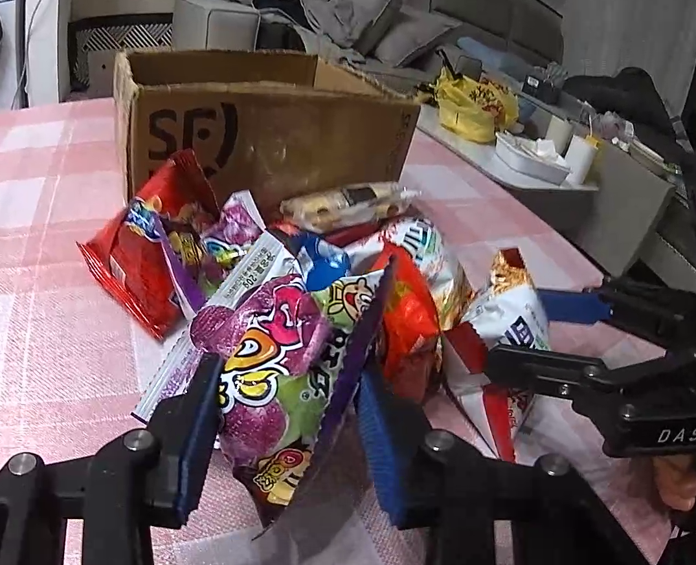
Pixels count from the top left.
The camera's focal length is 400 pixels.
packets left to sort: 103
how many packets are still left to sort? There are 103 packets left to sort.
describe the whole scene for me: A pile of colourful snack packets sits on a pink and white checked tablecloth, with an open cardboard box behind it. Black gripper jaws with blue pads reach in around the packets. In the background there's a grey sofa and a side surface with a yellow plastic bag and a white container.
I'm wondering how far point column 105, row 283 is from the purple candy bag located at column 275, row 367. In centimetres, please. 22.5
Estimate the depth separation of the purple candy bag located at column 275, row 367 relative to point column 501, row 485. In centimetres, please. 3.7
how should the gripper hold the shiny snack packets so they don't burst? Gently, with a light squeeze.
I need to know which of point column 572, row 56 and point column 105, row 283 is farther from the camera. point column 572, row 56
